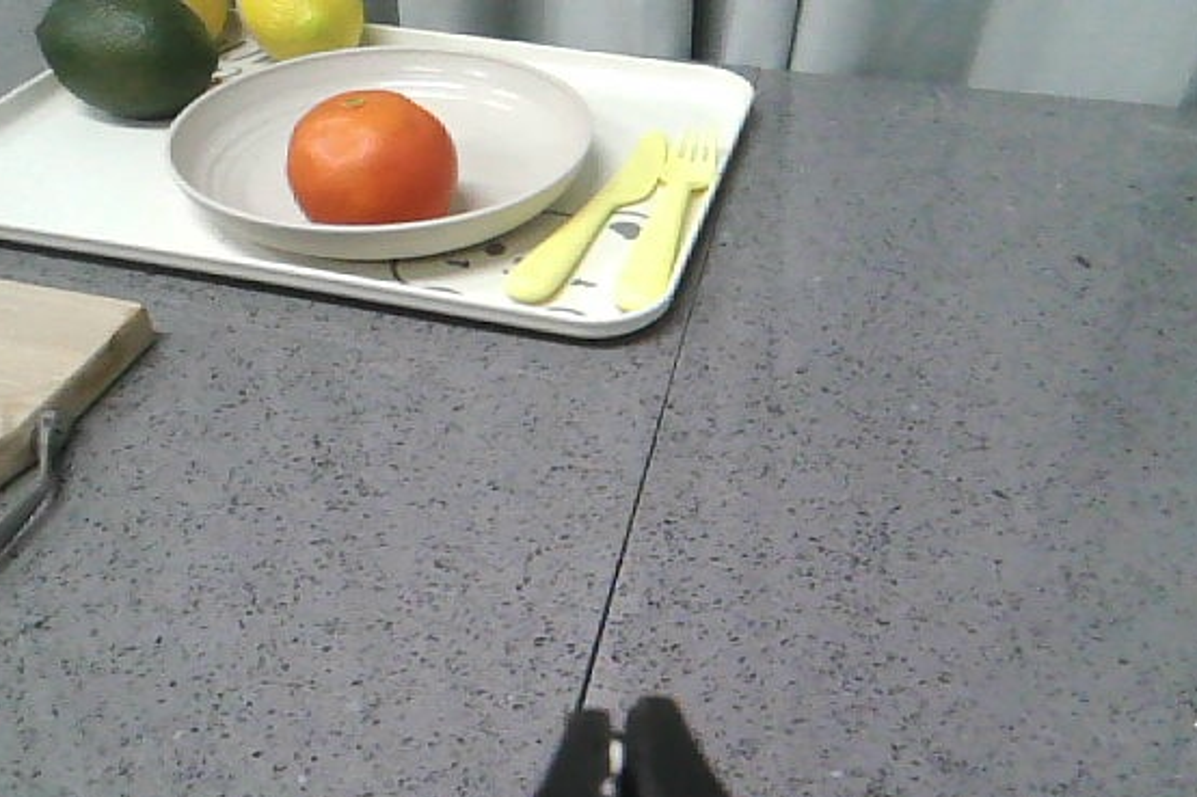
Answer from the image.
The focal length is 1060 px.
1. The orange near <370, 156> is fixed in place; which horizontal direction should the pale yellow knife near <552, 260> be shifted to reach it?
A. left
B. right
A
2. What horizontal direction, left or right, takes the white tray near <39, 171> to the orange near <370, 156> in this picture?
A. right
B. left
A
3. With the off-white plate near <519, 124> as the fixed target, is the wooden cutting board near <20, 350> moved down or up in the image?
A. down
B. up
B
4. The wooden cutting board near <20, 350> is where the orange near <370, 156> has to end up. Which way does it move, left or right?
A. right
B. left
B
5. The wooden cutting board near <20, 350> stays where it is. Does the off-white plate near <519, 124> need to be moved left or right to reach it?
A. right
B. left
B
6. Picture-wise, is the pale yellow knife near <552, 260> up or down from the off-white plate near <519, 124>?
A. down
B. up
A
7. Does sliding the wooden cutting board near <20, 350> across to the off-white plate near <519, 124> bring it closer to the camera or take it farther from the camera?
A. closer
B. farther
B
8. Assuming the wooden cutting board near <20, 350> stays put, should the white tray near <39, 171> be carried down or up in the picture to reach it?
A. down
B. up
A
